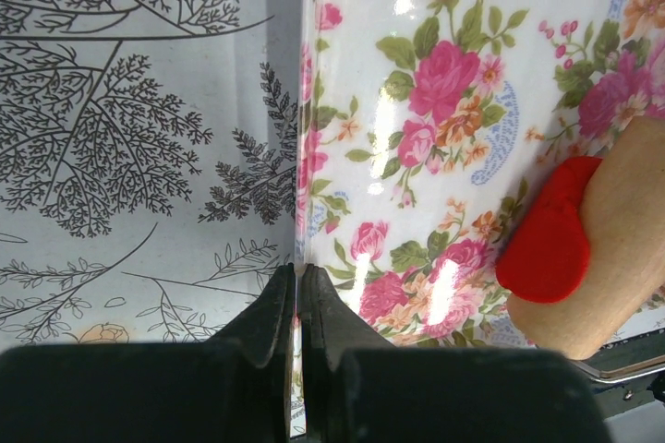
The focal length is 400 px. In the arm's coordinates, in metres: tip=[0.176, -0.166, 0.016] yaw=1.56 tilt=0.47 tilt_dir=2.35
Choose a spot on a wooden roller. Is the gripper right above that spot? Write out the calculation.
Wooden roller: pixel (640, 200)
Where the gripper would land: (298, 264)
Offset right in the picture ≈ 0.114 m
Offset up in the picture ≈ 0.030 m
Picture right, in the arm's axes = (cos(yaw), sin(yaw)) = (cos(1.56), sin(1.56)) = (0.011, 1.000)
Picture up, in the arm's axes = (-sin(yaw), cos(yaw)) = (-1.000, 0.011)
Move = offset right * picture right + offset up * picture up = 0.114 * (0.011, 1.000) + 0.030 * (-1.000, 0.011) = (-0.029, 0.114) m
New position = tip + move = (0.176, -0.166) + (-0.029, 0.114) = (0.147, -0.052) m
Length of the move = sqrt((-0.029)^2 + 0.114^2) = 0.118 m
Lined up (within 0.02 m)? 0.118 >= 0.02, so no
